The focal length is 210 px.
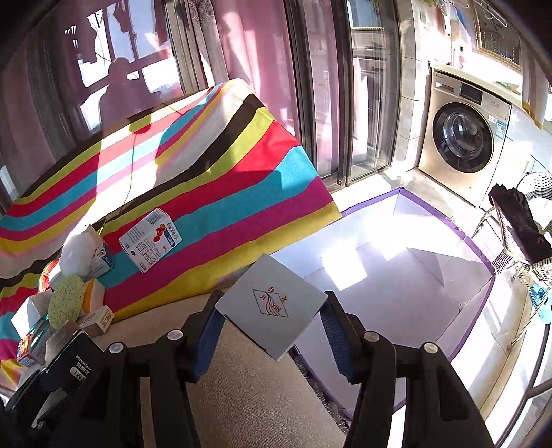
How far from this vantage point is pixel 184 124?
1.624 feet

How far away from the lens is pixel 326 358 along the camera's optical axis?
0.26 metres

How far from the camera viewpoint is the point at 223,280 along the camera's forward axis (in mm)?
235

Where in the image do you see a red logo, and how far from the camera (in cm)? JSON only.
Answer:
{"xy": [273, 305], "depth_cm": 9.9}

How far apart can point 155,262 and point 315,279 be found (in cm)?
26.2

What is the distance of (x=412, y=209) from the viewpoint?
0.34 metres

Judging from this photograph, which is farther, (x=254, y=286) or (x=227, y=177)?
(x=227, y=177)

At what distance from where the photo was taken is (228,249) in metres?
0.24

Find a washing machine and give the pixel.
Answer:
[462,141]

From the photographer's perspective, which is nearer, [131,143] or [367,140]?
[131,143]

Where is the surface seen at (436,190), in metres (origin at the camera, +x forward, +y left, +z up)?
(1.182, -1.197, 0.339)

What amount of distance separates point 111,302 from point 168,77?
820 mm

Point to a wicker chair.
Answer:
(541,271)

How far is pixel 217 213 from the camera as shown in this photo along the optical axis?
0.29m

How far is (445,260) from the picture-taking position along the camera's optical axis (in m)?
0.30

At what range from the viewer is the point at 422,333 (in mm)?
260

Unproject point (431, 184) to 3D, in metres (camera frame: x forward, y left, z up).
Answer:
(1.230, -1.187, 0.391)

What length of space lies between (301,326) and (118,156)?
65.9cm

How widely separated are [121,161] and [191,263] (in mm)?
474

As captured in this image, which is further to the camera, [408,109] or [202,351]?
[408,109]
